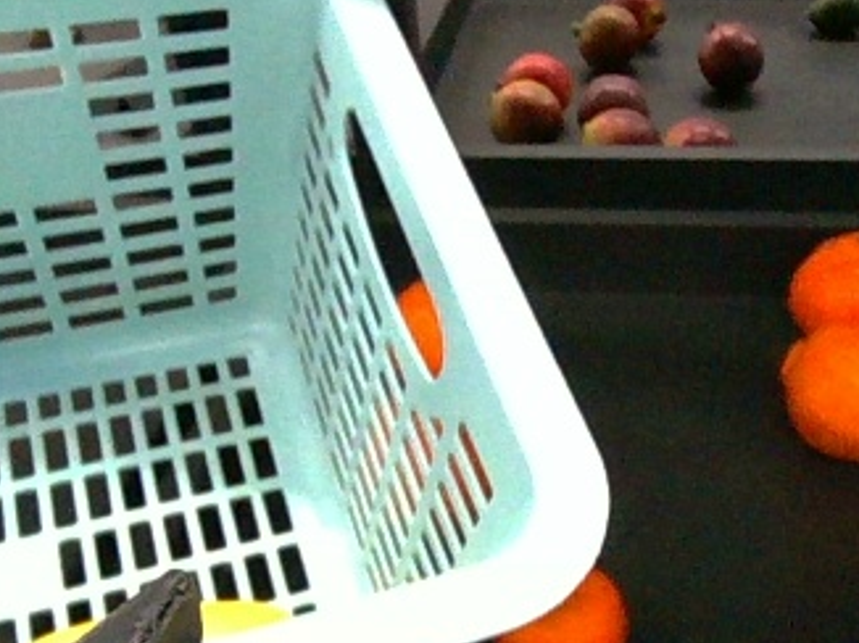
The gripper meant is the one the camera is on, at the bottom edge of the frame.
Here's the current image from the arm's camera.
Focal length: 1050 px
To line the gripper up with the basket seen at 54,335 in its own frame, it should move 221 mm to the left and 140 mm down.
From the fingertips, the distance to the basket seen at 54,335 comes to 417 mm.
